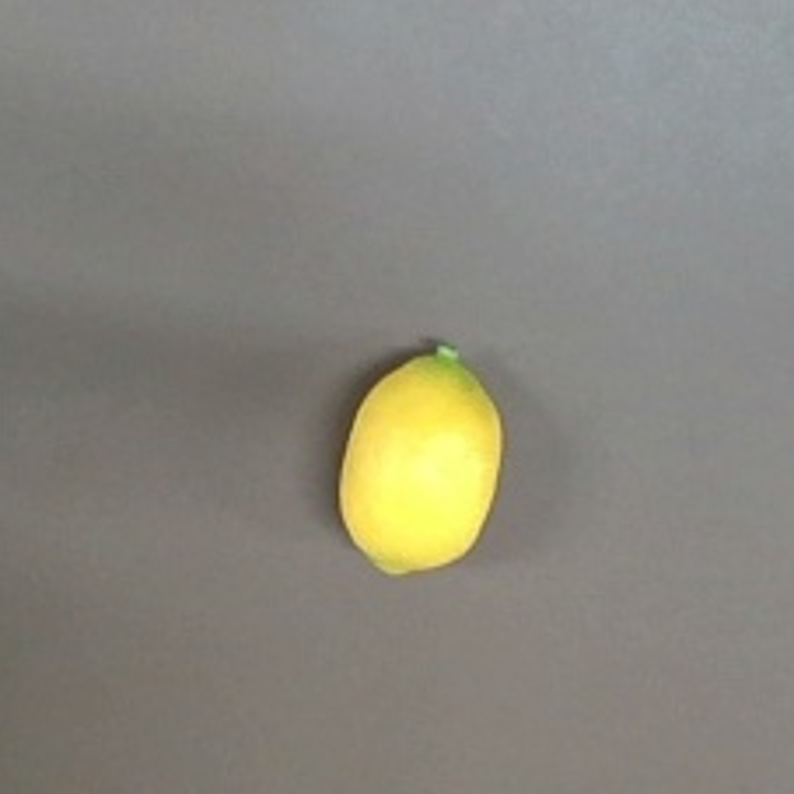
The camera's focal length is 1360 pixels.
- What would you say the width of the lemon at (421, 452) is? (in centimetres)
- About 6.0 cm.
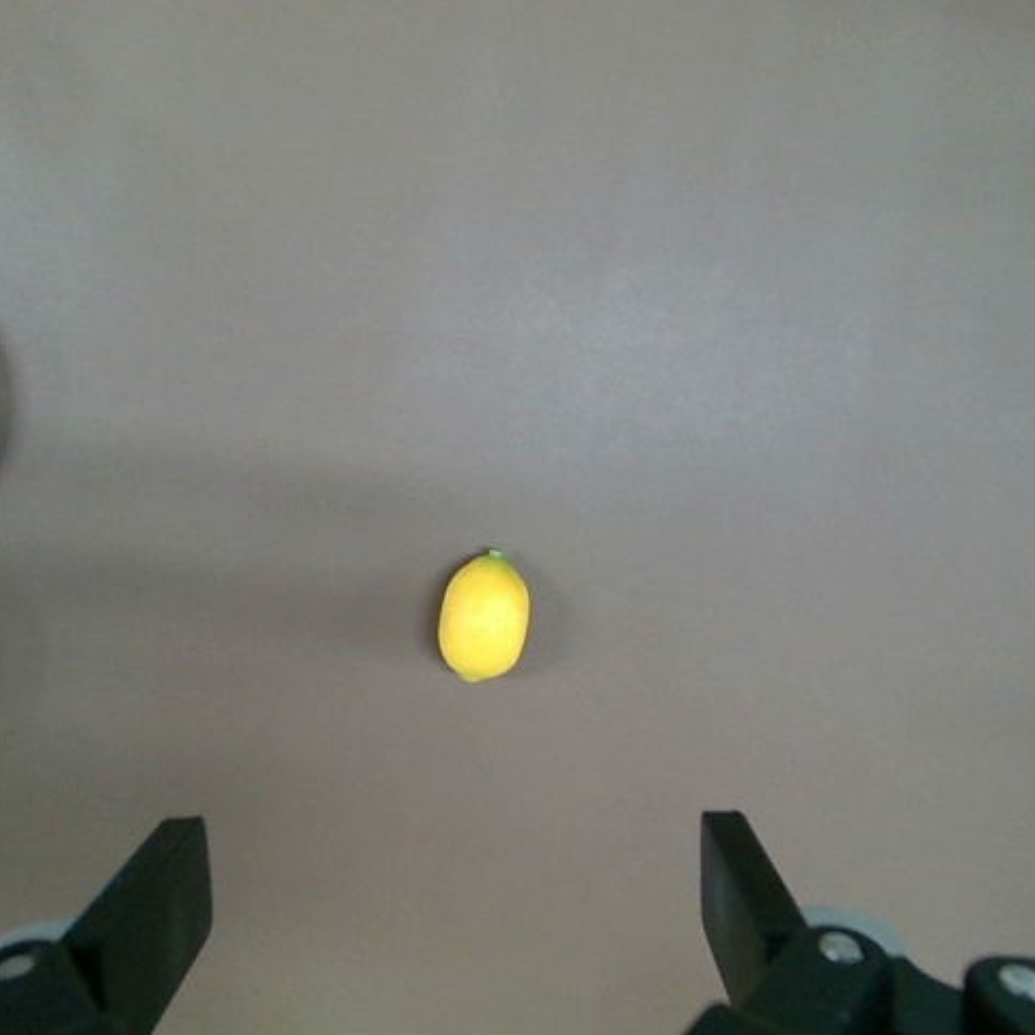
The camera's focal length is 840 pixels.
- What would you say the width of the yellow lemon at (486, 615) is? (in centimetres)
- About 5.8 cm.
